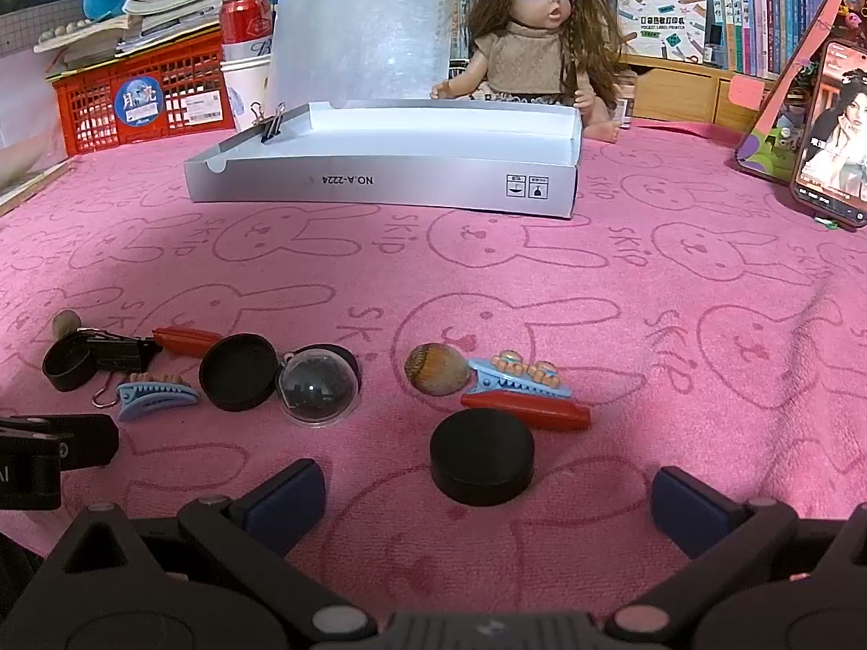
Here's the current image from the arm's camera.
depth check: the grey shallow box located at (489, 134) vs the blue clip located at (141, 397), which is farther
=> grey shallow box
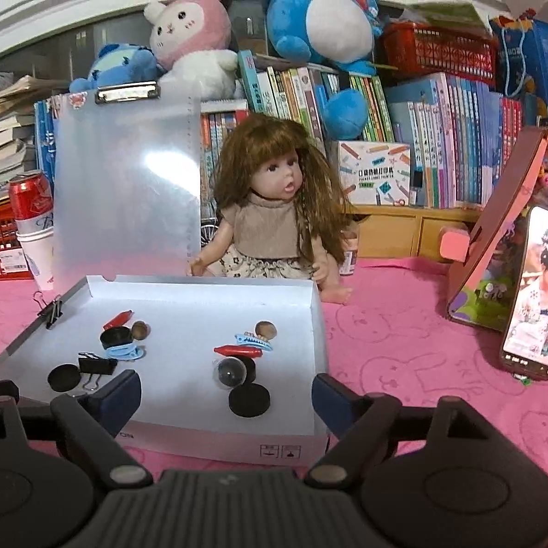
depth check: the black disc located at (247, 399) vs the doll located at (280, 198), which is farther
=> doll
